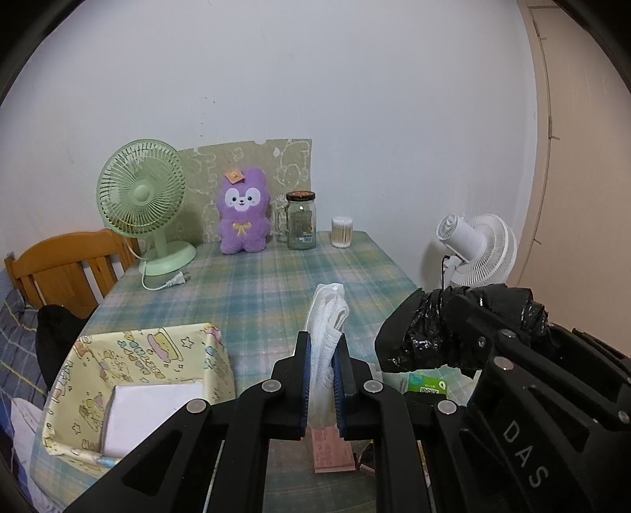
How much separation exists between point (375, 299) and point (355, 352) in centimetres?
13.7

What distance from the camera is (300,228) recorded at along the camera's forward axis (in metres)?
0.593

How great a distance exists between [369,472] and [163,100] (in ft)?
2.797

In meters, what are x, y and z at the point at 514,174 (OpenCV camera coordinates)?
(0.874, -0.456, 0.745)

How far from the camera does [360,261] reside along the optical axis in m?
0.564

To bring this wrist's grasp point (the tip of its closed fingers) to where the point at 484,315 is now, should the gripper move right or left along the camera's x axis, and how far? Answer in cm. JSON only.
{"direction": "right", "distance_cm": 7.6}

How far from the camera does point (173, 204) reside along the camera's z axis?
44.8cm

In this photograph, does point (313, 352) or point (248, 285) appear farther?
point (248, 285)

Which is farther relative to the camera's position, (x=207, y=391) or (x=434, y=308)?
(x=207, y=391)

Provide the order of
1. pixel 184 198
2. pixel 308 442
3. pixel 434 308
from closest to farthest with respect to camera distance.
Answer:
pixel 434 308 → pixel 308 442 → pixel 184 198

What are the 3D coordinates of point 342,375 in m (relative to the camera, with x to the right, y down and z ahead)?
(0.009, 0.037, 0.085)

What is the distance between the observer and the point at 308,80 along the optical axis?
19.51 inches

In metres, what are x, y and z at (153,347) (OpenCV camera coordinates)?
(-0.183, 0.079, 0.216)

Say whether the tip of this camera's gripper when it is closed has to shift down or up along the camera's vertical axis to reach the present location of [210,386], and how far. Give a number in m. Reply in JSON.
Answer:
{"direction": "down", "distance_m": 0.054}

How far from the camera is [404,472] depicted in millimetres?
40

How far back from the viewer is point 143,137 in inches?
18.25

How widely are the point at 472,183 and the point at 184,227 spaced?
39.84 inches

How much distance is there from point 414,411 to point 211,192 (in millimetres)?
688

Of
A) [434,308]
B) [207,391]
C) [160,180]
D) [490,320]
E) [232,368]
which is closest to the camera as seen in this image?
[490,320]

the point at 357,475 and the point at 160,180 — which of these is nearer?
the point at 357,475

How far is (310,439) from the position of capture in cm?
21.6

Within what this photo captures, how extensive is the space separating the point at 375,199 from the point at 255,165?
14.65 inches

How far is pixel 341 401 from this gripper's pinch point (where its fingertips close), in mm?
57

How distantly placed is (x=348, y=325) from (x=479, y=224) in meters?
0.642

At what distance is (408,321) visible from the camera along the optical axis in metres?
0.144

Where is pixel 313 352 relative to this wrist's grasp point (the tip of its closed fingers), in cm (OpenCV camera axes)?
(-0.2, 0.0, -2.3)

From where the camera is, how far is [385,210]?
737 millimetres
